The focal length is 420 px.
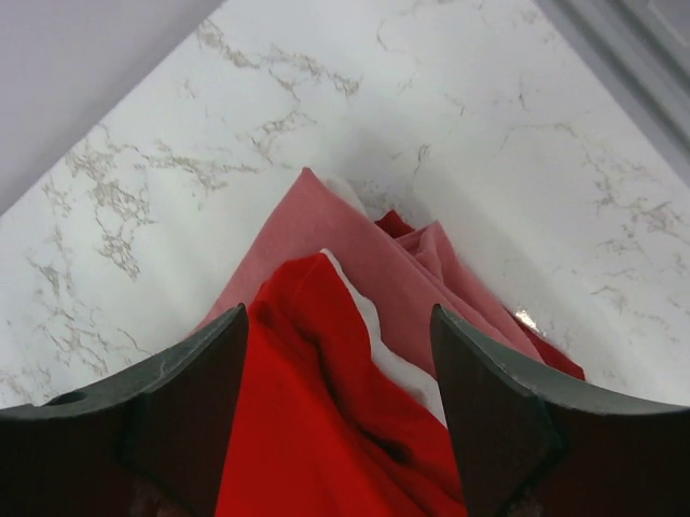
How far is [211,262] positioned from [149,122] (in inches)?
5.32

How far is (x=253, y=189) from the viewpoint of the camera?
0.331 meters

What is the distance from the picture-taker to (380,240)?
0.213m

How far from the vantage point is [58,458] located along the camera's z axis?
5.2 cm

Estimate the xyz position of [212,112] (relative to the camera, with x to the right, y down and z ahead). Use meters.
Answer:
(-0.106, -0.120, 0.341)

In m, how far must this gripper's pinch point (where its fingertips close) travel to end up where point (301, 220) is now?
0.096

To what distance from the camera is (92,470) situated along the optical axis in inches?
2.30

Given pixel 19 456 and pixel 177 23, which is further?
pixel 177 23

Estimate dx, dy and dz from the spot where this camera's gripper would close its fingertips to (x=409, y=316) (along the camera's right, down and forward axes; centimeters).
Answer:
(3.3, 0.6, 5.3)

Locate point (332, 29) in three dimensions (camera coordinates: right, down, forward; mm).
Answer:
(-8, -172, 313)

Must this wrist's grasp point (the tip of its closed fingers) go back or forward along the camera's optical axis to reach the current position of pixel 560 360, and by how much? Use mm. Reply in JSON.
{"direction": "forward", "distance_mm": 99}

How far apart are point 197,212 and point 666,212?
12.95 inches

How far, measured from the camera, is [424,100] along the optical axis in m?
0.294

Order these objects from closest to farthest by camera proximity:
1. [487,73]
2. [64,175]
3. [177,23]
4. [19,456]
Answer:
[19,456], [487,73], [177,23], [64,175]

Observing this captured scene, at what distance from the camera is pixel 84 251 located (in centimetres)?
37.8

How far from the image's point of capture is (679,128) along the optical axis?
0.255 meters

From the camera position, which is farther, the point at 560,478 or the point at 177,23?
the point at 177,23

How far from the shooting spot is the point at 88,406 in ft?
0.220

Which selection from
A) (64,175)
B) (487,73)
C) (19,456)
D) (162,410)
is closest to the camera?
(19,456)

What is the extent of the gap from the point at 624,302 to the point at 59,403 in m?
0.292

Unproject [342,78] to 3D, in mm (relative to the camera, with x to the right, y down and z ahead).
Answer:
(-1, -134, 311)

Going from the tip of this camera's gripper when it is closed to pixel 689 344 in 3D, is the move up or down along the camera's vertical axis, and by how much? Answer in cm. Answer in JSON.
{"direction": "down", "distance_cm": 3.0}

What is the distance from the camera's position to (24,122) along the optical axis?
0.340 meters

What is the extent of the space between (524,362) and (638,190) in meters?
0.226

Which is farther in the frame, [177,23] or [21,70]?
[177,23]

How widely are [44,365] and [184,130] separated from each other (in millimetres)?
258

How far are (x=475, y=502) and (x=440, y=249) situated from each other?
15.4 centimetres
